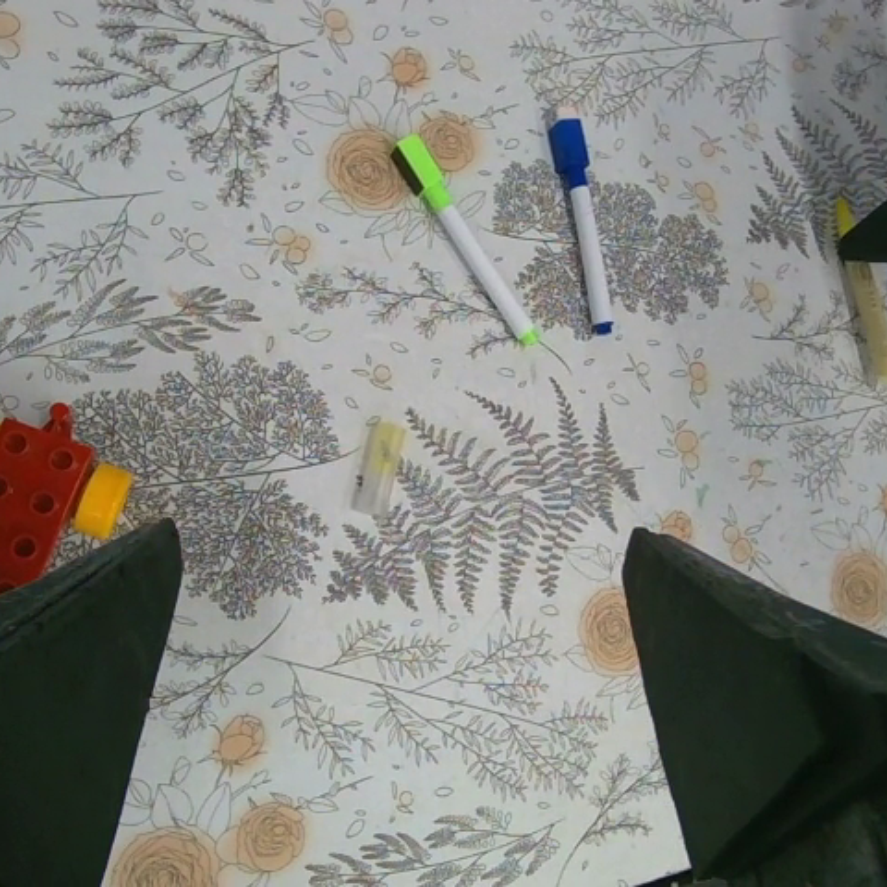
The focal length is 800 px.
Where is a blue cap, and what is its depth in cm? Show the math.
Position in the image: (568, 146)
Edges: (562, 119), (577, 185)
Size in pixels = sqrt((577 - 562)^2 + (185 - 119)^2) = 68 px
Real size: about 3.3 cm
Depth = focal length * real size / size in pixels = 800 * 3.3 / 68 = 38.8 cm
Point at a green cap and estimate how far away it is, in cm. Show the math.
Position in the image: (411, 156)
Edges: (401, 139), (442, 207)
Size in pixels = sqrt((442 - 401)^2 + (207 - 139)^2) = 79 px
Real size: about 3.4 cm
Depth = focal length * real size / size in pixels = 800 * 3.4 / 79 = 34.4 cm
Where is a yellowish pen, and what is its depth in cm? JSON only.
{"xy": [878, 346], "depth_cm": 43.1}
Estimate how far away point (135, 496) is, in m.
0.31
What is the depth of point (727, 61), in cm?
42.5
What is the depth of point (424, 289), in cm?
35.7
